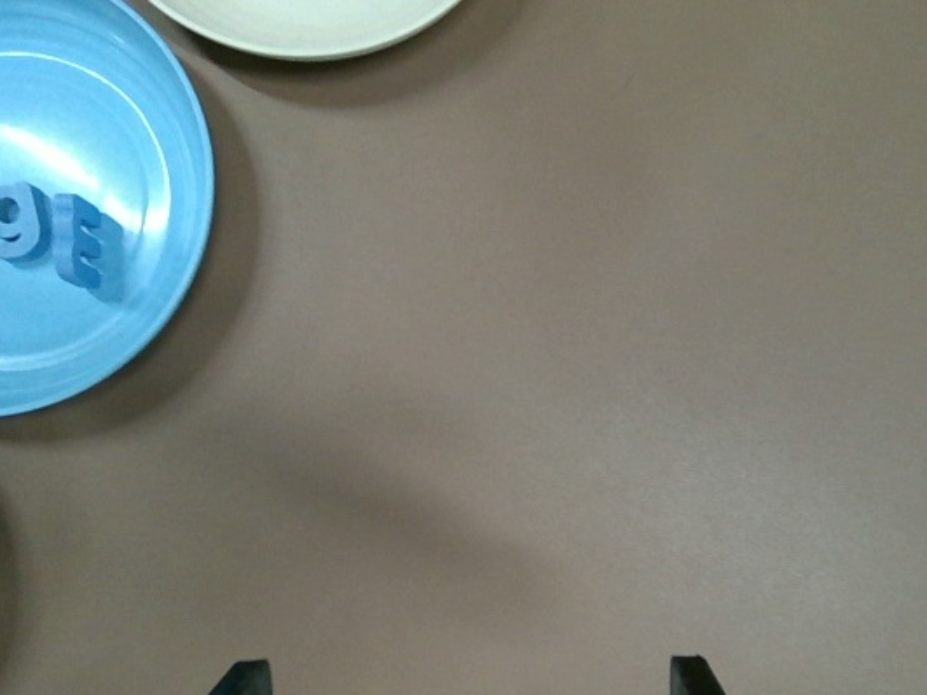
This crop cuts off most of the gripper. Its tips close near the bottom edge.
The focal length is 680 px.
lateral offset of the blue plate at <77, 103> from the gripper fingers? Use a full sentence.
The TCP must translate sideways to align with the blue plate at <77, 103>, by 188 mm to the left.
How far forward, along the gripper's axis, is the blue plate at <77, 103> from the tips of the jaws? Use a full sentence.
The remaining forward travel before the fingers are even with the blue plate at <77, 103> is 166 mm.
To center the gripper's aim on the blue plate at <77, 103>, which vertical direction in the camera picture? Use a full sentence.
From the wrist cam's viewpoint, getting the tool on the blue plate at <77, 103> means going up.
